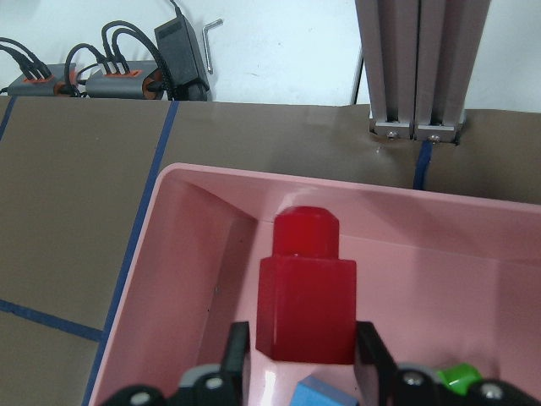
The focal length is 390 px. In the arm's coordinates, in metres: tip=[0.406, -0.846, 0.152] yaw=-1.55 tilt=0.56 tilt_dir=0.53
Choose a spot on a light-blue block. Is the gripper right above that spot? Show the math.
Light-blue block: at (313, 392)
Going straight down, the gripper lands at: (301, 344)
Offset right in the image ≈ -0.021 m, after correcting for the viewing angle (in raw pixels, the point is right of the landing spot)
Offset up in the image ≈ -0.028 m
Image right, in the arm's axes = (cos(yaw), sin(yaw)) = (cos(-1.55), sin(-1.55)) = (0.021, -1.000)
Image up, in the arm's axes = (-sin(yaw), cos(yaw)) = (1.000, 0.021)
Move = offset right * image right + offset up * image up = -0.021 * (0.021, -1.000) + (-0.028) * (1.000, 0.021) = (-0.028, 0.020) m
New position = tip + move = (0.406, -0.846) + (-0.028, 0.020) = (0.378, -0.826) m
Length of the move = sqrt((-0.028)^2 + 0.020^2) = 0.034 m
Lined up (within 0.02 m)? 0.034 >= 0.02, so no
